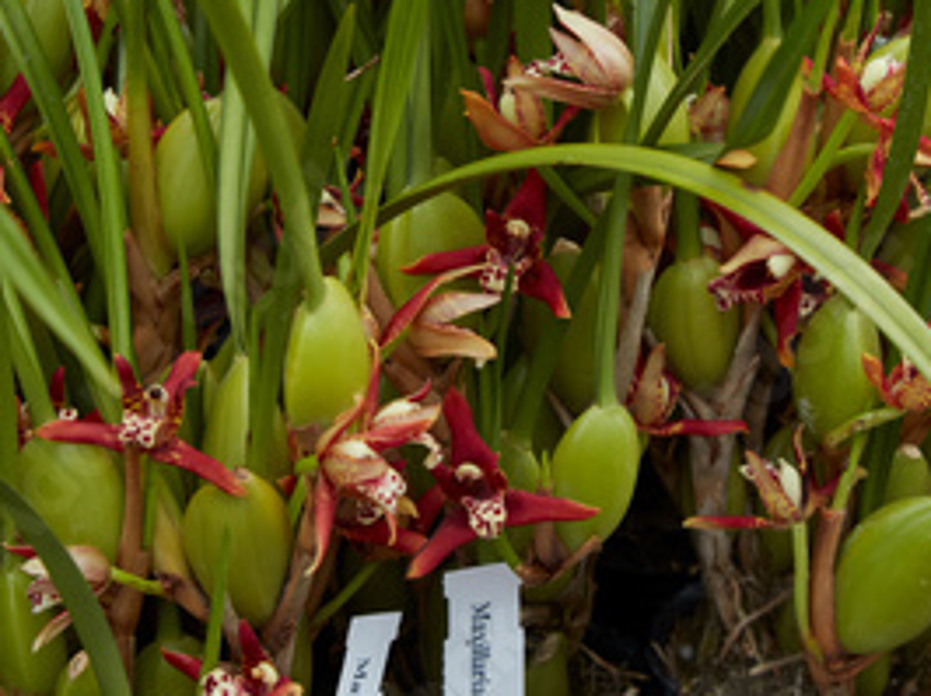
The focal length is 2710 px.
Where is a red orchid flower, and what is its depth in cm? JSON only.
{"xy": [369, 470], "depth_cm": 53.3}
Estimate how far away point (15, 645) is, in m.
0.562
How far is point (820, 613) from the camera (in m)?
0.631
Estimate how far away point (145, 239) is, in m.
0.586
